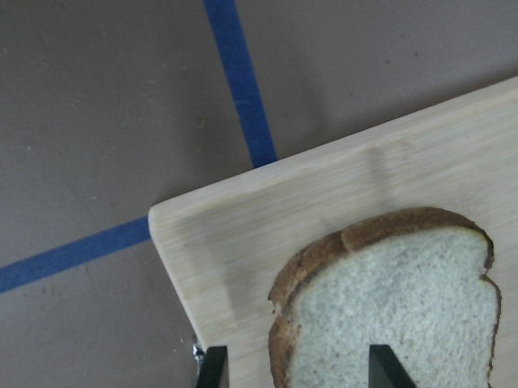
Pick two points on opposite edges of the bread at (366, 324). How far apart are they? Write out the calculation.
Real size: about 10.6 cm
Edge pixels: (269, 338), (499, 306)
Size in the image = sqrt((499 - 269)^2 + (338 - 306)^2) = 232 px
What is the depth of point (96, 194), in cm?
15.3
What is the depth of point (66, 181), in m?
0.148
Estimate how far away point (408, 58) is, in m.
0.160
